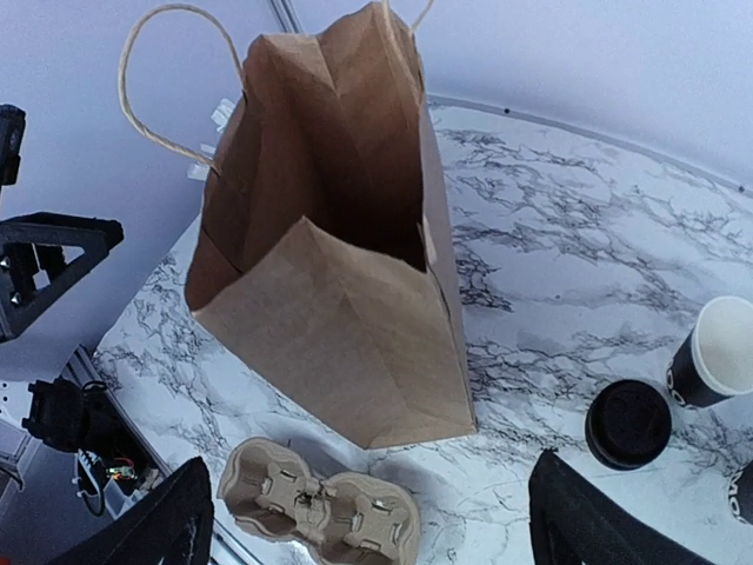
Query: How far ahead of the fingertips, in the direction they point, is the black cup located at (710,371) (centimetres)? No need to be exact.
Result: 12 cm
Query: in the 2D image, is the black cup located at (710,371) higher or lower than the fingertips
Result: higher
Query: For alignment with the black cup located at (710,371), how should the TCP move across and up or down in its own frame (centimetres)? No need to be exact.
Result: right by 27 cm and down by 8 cm
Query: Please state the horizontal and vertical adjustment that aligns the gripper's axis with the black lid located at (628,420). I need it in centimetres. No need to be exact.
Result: right by 24 cm and down by 16 cm
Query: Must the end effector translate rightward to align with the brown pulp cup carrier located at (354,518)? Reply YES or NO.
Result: NO
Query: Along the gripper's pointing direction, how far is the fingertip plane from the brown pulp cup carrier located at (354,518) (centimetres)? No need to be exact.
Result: 15 cm
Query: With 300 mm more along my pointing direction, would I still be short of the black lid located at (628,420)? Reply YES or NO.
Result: NO
